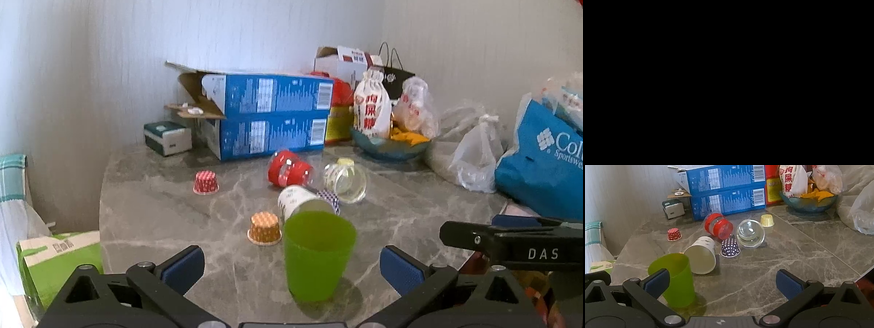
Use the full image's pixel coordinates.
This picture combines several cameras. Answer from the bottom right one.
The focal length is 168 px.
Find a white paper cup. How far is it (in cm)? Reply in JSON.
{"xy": [703, 257], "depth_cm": 34.8}
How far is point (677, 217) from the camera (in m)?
0.761
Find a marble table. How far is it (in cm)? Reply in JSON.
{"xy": [792, 256], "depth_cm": 36.7}
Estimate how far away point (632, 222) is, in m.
0.860
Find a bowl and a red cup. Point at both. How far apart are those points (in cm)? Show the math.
Bowl: at (808, 203), depth ≈ 51.4 cm
Red cup: at (718, 227), depth ≈ 46.8 cm
Difference across the image ≈ 31.4 cm
Depth difference = 51.4 - 46.8 = 4.6 cm
Distance = sqrt(difference across the image^2 + depth difference^2) = sqrt(31.4^2 + 4.6^2) = 31.7 cm
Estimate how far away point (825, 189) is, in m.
0.511
